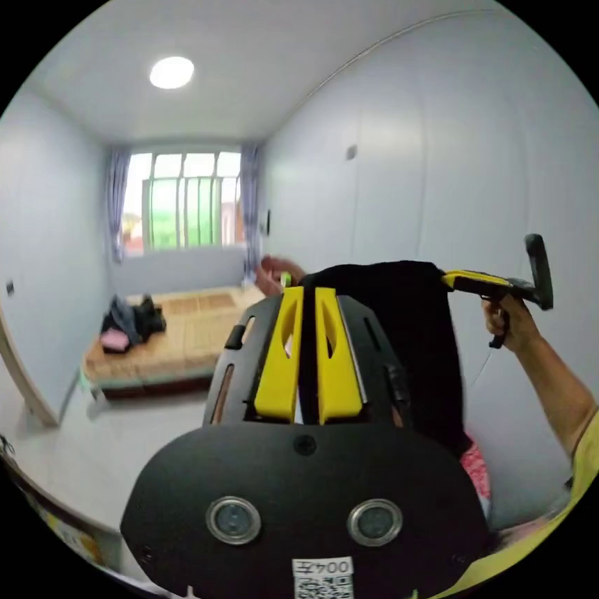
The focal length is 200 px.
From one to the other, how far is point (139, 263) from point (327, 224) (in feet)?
11.894

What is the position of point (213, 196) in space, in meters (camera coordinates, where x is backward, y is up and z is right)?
(-3.633, 2.177, -1.865)

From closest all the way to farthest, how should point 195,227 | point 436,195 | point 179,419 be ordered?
1. point 436,195
2. point 179,419
3. point 195,227

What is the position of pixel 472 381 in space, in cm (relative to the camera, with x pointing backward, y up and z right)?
(-81.0, -49.0, 99.9)

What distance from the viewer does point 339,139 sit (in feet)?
5.006

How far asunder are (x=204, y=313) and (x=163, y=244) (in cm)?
209.5

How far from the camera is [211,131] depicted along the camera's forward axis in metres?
2.649

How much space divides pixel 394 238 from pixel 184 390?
255.4 centimetres

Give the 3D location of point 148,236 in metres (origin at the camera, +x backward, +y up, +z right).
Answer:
(-3.220, 1.262, -3.115)

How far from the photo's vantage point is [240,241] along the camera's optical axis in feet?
13.674

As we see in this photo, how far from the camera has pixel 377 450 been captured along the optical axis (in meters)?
0.045

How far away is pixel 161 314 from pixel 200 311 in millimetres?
577

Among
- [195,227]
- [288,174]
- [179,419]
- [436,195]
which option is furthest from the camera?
[195,227]

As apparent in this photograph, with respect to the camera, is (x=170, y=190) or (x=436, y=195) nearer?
(x=436, y=195)

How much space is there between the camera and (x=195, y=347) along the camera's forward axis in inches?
76.72

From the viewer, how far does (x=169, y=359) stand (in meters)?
1.698

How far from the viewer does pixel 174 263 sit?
135.81 inches

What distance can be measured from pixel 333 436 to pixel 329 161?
7.414ft

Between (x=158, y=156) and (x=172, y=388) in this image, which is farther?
(x=158, y=156)

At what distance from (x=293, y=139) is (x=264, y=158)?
52.76 inches

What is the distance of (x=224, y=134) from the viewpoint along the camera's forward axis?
284.9 centimetres

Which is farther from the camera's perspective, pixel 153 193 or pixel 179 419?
pixel 153 193

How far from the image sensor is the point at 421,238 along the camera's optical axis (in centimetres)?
106.5
